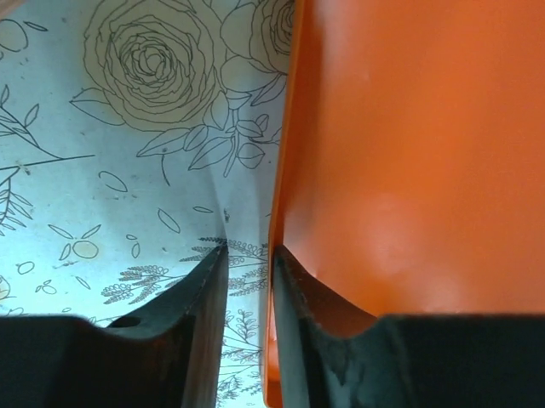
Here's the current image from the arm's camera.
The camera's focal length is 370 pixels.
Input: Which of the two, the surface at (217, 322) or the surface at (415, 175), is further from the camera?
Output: the surface at (415, 175)
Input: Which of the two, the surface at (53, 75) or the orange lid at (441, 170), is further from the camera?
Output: the orange lid at (441, 170)
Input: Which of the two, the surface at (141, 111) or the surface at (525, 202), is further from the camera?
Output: the surface at (525, 202)
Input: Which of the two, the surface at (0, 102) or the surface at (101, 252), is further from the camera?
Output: the surface at (101, 252)
